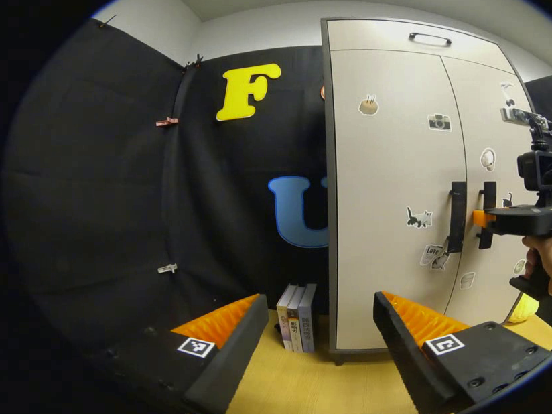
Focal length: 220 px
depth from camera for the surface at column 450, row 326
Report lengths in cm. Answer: Approximately 6.6 cm.
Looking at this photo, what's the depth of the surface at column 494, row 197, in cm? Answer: Approximately 23.3 cm.
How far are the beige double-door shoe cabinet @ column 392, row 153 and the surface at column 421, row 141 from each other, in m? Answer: Approximately 0.064 m.
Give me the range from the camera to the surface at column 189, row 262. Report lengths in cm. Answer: Approximately 86.6 cm.
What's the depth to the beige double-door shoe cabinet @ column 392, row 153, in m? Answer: Approximately 0.329 m.
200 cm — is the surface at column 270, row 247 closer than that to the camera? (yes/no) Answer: Yes.
